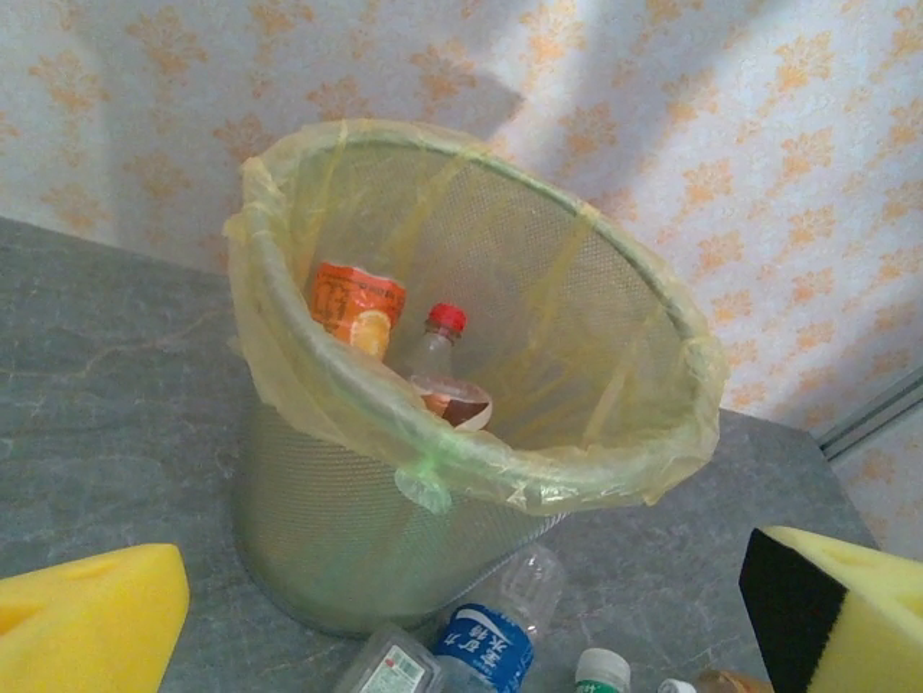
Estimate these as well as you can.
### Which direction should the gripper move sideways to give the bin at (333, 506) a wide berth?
right

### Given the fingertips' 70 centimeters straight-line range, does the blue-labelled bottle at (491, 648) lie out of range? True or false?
false

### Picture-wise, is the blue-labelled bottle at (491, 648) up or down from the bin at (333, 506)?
down

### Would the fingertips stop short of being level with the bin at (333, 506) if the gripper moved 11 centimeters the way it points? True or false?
true

